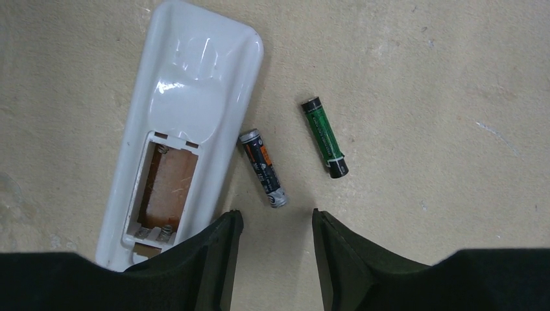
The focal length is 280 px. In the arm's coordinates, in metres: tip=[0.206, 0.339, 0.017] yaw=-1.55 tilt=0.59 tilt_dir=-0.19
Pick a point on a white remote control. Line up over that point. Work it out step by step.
White remote control: at (188, 97)
Where the gripper would land: (276, 209)
Offset right in the picture ≈ -0.038 m
Offset up in the picture ≈ 0.058 m
Picture right, in the arm's axes = (cos(yaw), sin(yaw)) = (cos(-1.55), sin(-1.55)) = (0.021, -1.000)
Picture up, in the arm's axes = (-sin(yaw), cos(yaw)) = (1.000, 0.021)
Move = offset right · picture right + offset up · picture up = -0.038 · (0.021, -1.000) + 0.058 · (1.000, 0.021) = (0.057, 0.039) m
Target = tip + move = (0.206, 0.339) + (0.057, 0.039) = (0.263, 0.378) m
Distance to move = √(0.057² + 0.039²) = 0.069 m
Already lined up (within 0.02 m)? 0.069 ≥ 0.02, so no
